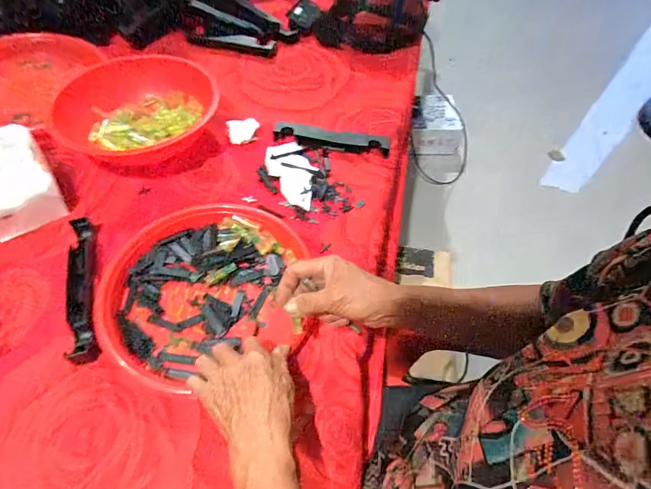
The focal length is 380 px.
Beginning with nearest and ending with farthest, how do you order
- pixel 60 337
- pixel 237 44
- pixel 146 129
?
pixel 60 337
pixel 146 129
pixel 237 44

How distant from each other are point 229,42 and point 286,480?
80.6cm

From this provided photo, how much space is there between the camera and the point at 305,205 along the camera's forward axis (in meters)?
0.572

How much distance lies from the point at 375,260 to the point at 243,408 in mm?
287

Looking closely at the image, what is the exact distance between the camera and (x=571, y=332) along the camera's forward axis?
0.264 meters

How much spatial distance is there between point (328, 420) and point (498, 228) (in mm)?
1510

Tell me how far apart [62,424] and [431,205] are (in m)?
1.261

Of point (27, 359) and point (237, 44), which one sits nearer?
point (27, 359)

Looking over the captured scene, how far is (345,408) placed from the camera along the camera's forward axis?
41.8cm

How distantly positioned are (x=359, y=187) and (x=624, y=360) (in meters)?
0.433

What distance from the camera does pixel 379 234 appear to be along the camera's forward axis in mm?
560

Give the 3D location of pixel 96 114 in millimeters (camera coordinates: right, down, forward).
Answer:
(-387, -219, 635)

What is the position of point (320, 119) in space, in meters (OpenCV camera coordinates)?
(-0.011, -0.240, 0.727)

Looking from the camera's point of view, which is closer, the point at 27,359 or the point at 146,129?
the point at 27,359

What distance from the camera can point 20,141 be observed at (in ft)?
1.753

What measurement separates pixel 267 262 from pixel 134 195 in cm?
24.9

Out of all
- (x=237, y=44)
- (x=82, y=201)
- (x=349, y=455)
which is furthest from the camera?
(x=237, y=44)

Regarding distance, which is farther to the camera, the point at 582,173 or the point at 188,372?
the point at 582,173

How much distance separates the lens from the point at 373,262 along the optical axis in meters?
0.546

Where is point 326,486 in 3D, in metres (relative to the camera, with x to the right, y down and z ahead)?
(0.000, 0.234, 0.370)

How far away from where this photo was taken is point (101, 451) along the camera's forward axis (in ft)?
1.211

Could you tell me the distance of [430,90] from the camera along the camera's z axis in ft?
4.540

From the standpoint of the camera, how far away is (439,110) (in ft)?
4.528
